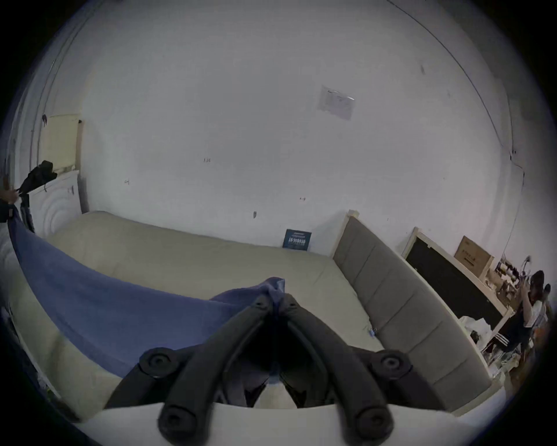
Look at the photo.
Input: For this image, determine the depth of point (168, 195).
Output: Approx. 0.90 m
Input: i need the depth for point (137, 206)
Output: Approx. 0.89 m
Input: Of the grey padded headboard and point (254, 173), which has the smaller depth?
Output: The grey padded headboard
